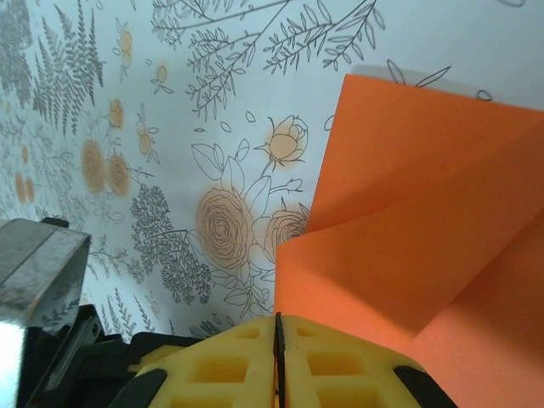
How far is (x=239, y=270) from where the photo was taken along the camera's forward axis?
0.155m

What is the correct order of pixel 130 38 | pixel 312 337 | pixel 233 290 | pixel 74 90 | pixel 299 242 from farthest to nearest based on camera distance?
pixel 74 90, pixel 130 38, pixel 233 290, pixel 299 242, pixel 312 337

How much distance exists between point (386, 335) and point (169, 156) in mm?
136

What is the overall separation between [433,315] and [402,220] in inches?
1.15

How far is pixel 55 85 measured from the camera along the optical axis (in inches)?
10.81

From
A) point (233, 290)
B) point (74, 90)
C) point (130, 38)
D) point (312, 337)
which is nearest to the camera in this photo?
point (312, 337)

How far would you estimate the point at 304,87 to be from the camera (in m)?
0.120

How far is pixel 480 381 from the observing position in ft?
0.307

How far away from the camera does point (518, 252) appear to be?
0.084 metres

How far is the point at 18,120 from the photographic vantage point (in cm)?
35.7

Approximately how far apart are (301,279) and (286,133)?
0.057 metres

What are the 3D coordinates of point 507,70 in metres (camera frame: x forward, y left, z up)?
(0.081, -0.058, 0.033)

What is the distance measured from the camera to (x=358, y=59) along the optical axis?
105 mm

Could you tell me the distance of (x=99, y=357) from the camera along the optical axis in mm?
133

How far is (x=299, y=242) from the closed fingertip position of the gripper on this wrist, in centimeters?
4.1

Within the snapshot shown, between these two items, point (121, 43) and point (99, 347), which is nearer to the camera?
point (99, 347)

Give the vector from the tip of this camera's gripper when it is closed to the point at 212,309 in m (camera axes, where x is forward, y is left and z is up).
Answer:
(0.080, 0.033, -0.020)

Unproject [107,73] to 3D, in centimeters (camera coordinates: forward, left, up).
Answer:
(21.4, 10.9, 8.5)

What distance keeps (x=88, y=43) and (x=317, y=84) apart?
192 millimetres

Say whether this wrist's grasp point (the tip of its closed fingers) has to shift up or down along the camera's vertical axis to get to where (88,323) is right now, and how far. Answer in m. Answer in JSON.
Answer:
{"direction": "down", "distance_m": 0.022}

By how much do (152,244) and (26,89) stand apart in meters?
0.249

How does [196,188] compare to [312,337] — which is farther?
[196,188]

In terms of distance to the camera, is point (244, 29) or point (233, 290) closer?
point (244, 29)

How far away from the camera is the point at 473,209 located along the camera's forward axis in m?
0.087

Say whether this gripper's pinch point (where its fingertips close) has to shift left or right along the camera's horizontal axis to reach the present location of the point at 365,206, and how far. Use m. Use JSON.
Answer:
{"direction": "right", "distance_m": 0.029}

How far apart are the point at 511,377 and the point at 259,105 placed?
0.120m

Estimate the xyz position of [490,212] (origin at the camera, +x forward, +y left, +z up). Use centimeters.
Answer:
(8.4, -5.5, -0.2)
